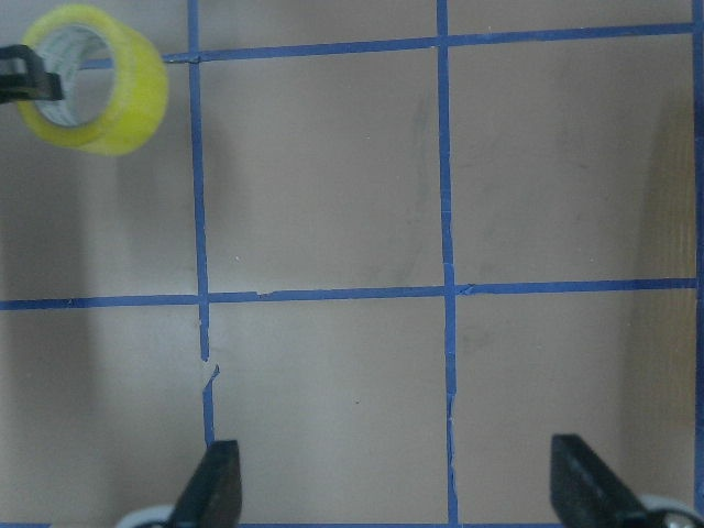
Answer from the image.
1. As the gripper's camera sees it, which way, up or down, to aim at the tape?
Up
2. The gripper must shift which way to line up with the tape, left or right?
Left
3. Along the approach axis, how far is the tape ahead of the jaws?
27.0 centimetres
